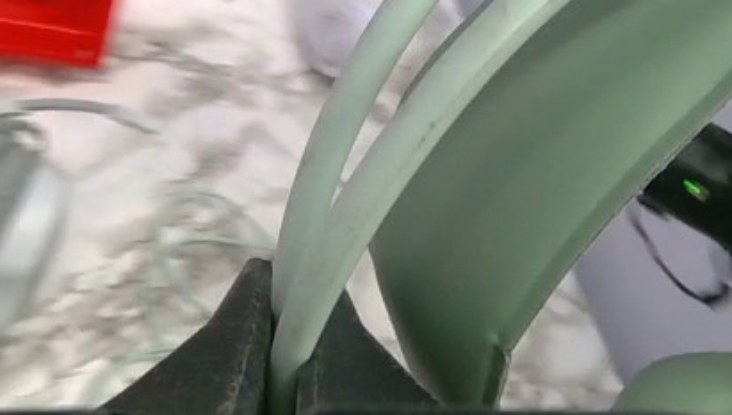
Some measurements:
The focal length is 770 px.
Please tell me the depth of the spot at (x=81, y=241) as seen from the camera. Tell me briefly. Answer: That's 529 mm.
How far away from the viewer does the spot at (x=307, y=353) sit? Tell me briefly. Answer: I'd say 96 mm.
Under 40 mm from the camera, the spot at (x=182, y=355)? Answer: no
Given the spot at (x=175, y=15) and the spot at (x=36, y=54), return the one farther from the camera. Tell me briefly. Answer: The spot at (x=175, y=15) is the farther one.
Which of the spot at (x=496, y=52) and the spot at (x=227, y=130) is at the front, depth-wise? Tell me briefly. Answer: The spot at (x=496, y=52) sits closer.
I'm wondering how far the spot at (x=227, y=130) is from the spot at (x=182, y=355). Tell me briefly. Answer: About 564 mm apart.
